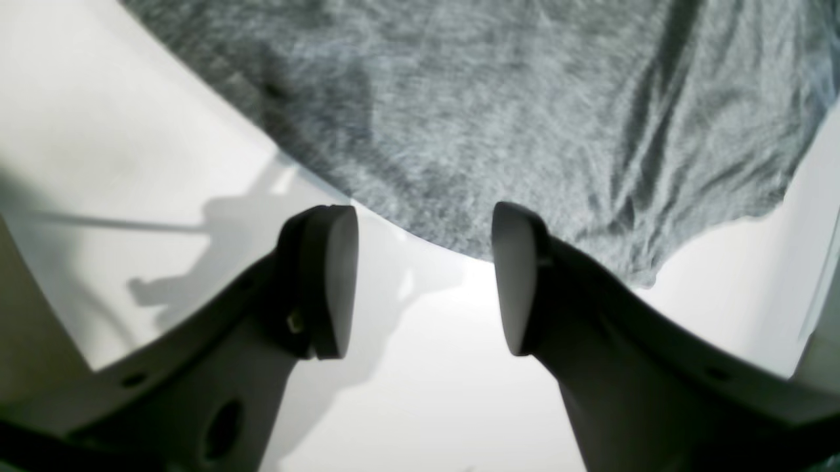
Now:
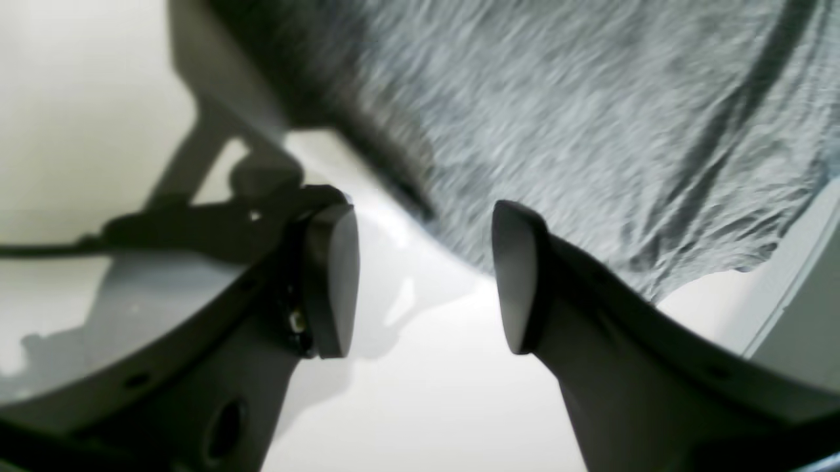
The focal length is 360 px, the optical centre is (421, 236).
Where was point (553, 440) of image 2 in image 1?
hidden
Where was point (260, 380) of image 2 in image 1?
on the gripper
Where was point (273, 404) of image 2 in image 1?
on the gripper
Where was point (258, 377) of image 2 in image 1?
on the gripper
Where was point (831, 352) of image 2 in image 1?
out of view
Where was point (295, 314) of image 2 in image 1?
on the gripper
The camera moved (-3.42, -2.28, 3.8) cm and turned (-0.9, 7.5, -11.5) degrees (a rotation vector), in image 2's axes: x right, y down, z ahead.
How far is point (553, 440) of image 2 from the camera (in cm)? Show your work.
Match in image 1: hidden, so can't triangulate
Estimated depth ≈ 31.4 cm
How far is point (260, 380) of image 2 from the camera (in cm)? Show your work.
Match in image 1: it moves with the camera, so can't triangulate
Estimated depth ≈ 7.7 cm
